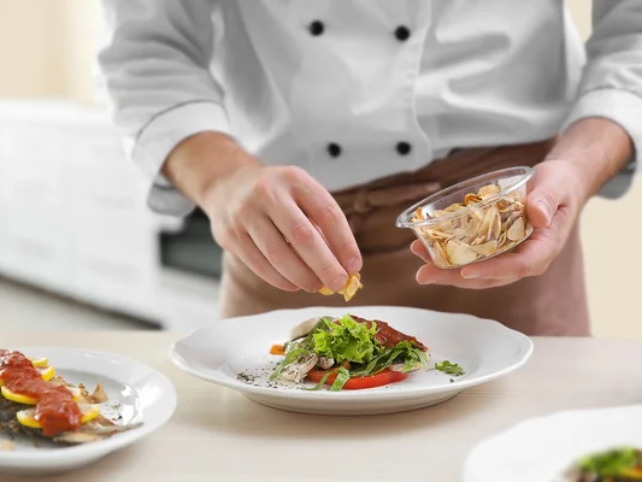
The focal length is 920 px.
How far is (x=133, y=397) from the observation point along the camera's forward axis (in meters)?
0.87

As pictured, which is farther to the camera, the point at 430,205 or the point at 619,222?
the point at 619,222

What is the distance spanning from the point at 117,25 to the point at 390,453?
827 millimetres

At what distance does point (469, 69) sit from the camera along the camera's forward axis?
4.33 feet

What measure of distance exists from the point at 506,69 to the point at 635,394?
0.58m

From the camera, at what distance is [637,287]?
261 centimetres

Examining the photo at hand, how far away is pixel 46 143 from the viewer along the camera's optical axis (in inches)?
182

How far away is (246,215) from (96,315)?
3676 mm

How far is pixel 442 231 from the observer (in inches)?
36.8

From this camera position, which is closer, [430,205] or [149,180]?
[430,205]

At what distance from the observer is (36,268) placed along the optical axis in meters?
4.90

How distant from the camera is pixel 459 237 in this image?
93 centimetres

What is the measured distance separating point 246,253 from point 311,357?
14cm

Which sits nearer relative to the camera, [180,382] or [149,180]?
[180,382]

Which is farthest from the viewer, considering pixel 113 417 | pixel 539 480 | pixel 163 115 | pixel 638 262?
pixel 638 262

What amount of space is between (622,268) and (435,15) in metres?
1.51

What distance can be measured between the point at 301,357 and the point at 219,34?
67cm

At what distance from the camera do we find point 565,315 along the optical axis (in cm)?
140

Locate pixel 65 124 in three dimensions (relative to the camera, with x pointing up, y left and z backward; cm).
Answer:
(56, 123, -443)

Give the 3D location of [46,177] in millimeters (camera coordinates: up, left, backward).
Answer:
(325, 1409, -4710)

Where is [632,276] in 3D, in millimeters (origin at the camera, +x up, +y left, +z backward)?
(-99, -873, -2594)

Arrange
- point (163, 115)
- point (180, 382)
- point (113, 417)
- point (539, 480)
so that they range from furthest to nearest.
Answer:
point (163, 115), point (180, 382), point (113, 417), point (539, 480)

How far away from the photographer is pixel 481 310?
1345mm
